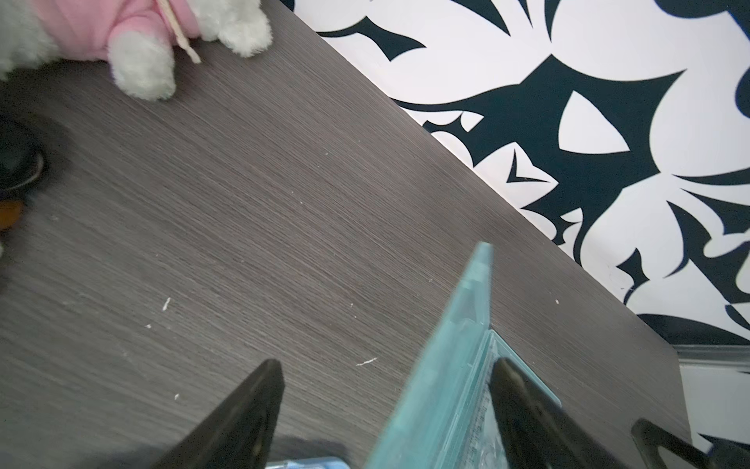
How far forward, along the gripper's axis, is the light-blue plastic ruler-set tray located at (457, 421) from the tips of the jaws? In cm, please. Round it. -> 11
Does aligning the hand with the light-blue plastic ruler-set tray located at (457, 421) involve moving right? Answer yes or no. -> yes
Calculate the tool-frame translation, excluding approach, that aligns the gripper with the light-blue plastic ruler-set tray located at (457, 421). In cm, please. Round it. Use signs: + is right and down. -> 9, 23
